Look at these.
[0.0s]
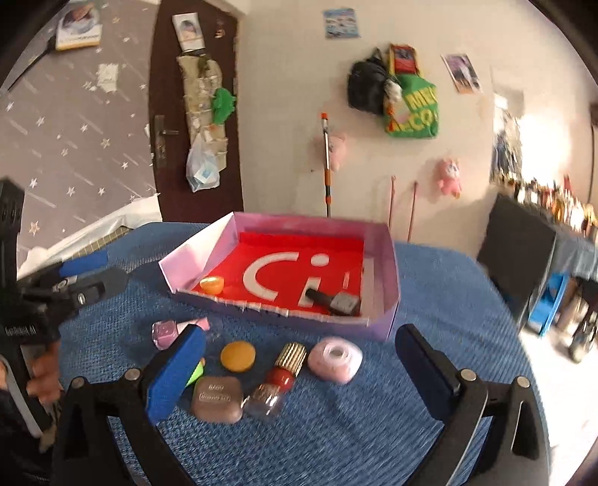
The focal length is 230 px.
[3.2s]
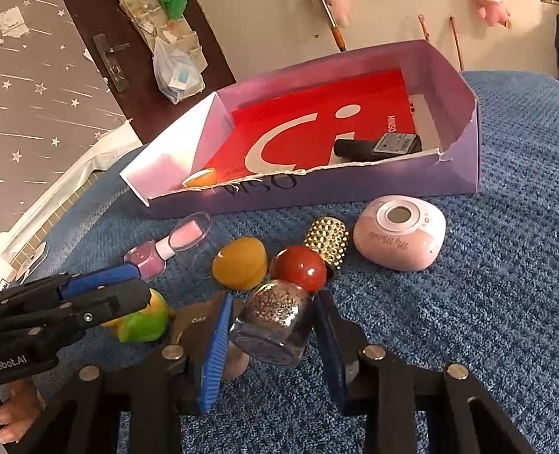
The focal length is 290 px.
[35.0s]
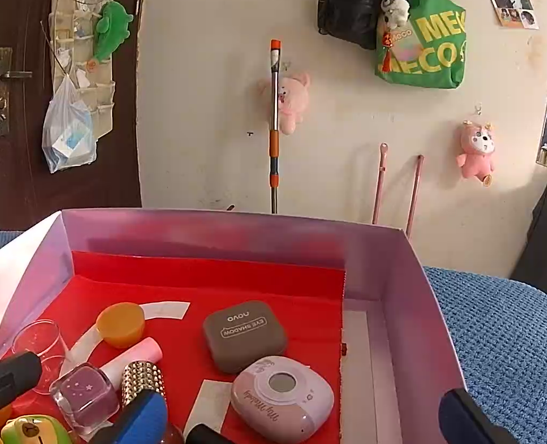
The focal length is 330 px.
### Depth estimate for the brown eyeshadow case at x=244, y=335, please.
193 millimetres.

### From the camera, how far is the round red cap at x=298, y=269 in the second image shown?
126 millimetres.

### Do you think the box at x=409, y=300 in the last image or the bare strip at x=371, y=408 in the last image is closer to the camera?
The bare strip.

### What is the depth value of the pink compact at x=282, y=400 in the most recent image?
139 millimetres.

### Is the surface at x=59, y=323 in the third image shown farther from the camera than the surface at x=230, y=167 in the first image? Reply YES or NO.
NO.

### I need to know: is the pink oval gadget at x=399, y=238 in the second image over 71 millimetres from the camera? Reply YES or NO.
YES.

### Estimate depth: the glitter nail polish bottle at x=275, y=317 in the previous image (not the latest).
106 millimetres.

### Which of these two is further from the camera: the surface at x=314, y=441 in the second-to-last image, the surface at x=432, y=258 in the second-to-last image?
The surface at x=432, y=258 in the second-to-last image.

